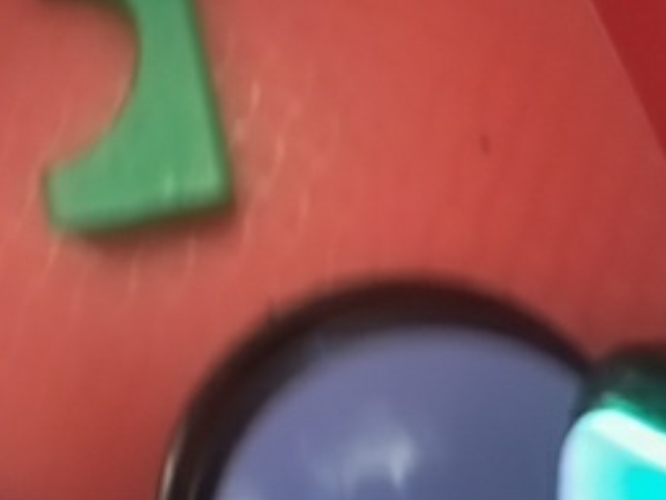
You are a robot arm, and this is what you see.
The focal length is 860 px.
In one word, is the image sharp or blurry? Blurry
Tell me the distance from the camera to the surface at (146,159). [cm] roughly 12.9 cm
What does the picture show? A blurry close-up of a red surface with a green block that has a curved cutout, a rounded bluish-purple object with a dark rim, and a bright turquoise glow at the lower right.
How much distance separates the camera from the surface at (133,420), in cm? roughly 15.6 cm
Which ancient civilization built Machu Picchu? The Inca
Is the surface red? Yes, it's red.
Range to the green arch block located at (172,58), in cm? roughly 13.1 cm
